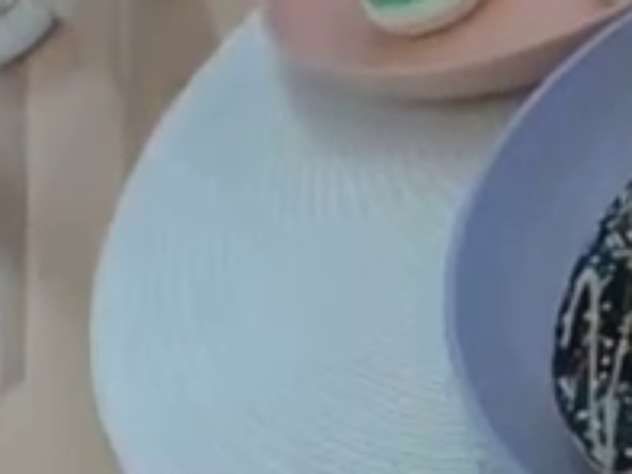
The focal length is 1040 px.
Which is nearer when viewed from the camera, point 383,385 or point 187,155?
point 383,385

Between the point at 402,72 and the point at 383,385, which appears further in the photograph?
the point at 402,72

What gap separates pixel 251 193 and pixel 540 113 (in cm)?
11.5

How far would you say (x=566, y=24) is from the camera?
317 mm

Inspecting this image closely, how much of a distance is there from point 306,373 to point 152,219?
113 mm

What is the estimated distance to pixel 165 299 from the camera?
338 mm

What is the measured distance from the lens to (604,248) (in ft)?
0.684

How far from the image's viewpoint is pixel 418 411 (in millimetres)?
253

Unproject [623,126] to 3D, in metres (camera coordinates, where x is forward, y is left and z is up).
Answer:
(0.273, -0.082, 0.030)

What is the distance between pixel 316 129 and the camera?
0.363 meters

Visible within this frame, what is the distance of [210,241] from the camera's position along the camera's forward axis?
348mm

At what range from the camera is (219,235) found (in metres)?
0.347

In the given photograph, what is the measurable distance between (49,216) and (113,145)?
0.037 m

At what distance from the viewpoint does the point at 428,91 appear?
0.318 metres

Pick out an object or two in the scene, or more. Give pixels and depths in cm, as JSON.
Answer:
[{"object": "small tan donut", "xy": [17, 24], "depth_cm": 52.6}]

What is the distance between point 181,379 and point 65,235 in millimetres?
111

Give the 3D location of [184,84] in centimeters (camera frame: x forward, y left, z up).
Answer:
(43.5, 4.8, 5.8)
